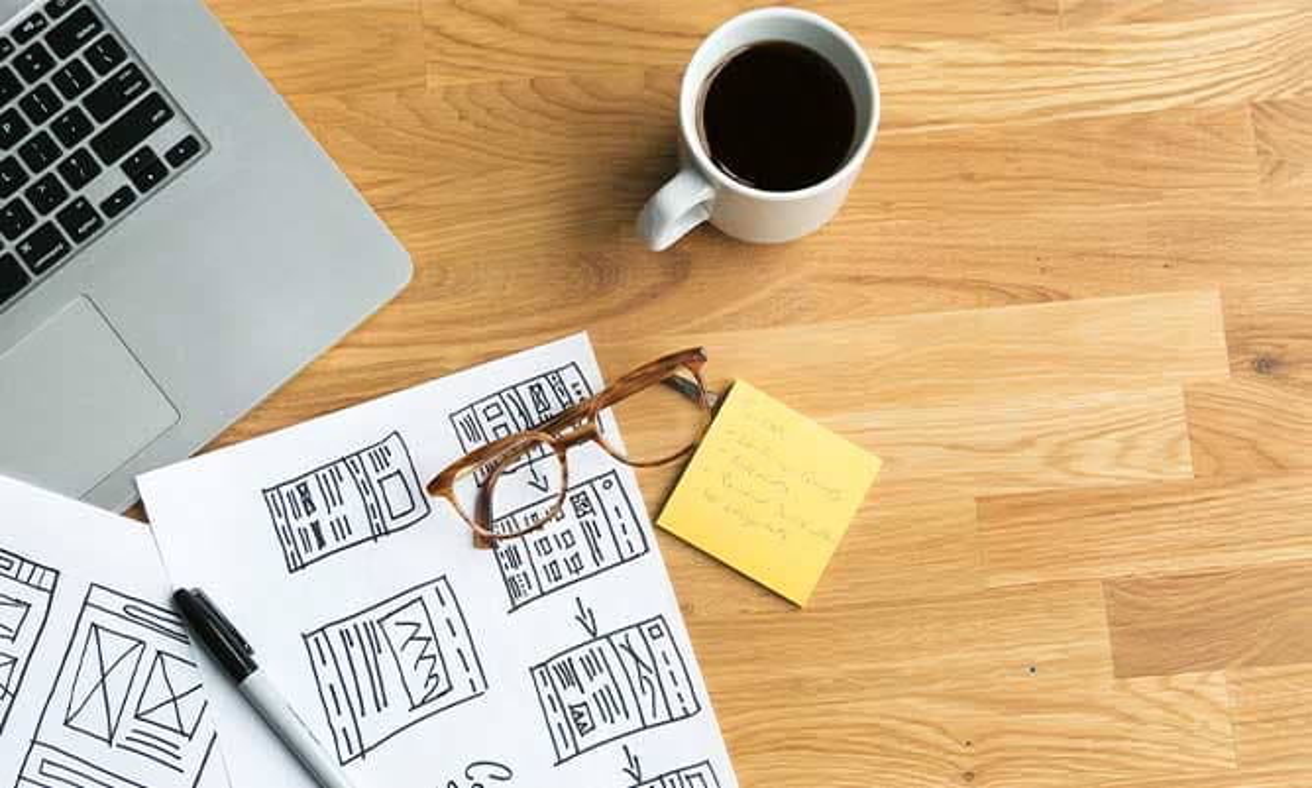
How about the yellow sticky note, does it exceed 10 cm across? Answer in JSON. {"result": false}
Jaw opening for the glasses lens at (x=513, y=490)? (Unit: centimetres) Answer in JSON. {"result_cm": 4.9}
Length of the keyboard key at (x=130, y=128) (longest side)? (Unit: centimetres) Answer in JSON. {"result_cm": 3.7}
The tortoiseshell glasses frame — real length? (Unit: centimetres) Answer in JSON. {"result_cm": 13.2}
